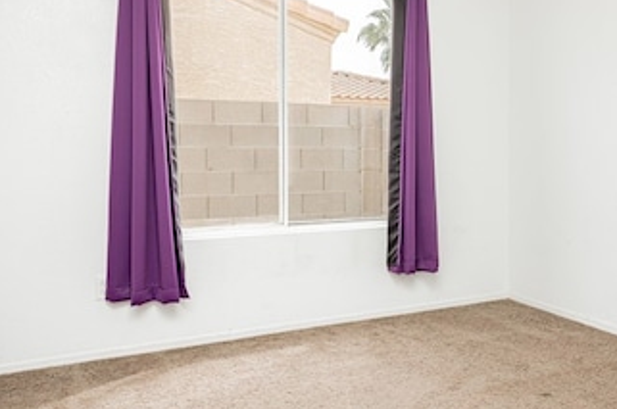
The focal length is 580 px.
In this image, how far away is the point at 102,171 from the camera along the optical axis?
3.00 metres

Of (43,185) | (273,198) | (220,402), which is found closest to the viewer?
(220,402)

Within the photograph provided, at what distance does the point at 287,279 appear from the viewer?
337 cm

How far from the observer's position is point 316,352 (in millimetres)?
3000

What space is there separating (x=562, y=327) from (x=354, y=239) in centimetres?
131

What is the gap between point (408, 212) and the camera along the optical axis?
3422mm

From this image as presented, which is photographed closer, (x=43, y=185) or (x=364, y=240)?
(x=43, y=185)

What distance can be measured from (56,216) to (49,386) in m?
0.76

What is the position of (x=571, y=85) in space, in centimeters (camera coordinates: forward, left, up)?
(329, -159, 72)

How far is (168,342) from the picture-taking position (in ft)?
10.4

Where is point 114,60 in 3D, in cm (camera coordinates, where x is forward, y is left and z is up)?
(295, 92, 71)

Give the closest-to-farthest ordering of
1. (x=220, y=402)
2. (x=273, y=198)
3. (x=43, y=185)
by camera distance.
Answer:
1. (x=220, y=402)
2. (x=43, y=185)
3. (x=273, y=198)

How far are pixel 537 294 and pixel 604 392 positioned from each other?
1369 mm

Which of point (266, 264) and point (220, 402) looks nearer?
point (220, 402)

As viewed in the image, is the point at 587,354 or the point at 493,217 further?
the point at 493,217

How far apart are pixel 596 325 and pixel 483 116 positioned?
4.94ft

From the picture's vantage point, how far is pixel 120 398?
2561 mm

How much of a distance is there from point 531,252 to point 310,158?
1.58 meters

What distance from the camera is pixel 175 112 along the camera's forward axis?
3.13 metres

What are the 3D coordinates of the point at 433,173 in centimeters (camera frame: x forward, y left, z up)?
(349, -77, 19)

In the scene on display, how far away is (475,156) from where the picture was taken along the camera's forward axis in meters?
3.79

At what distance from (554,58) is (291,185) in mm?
1808

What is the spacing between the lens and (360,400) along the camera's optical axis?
239cm
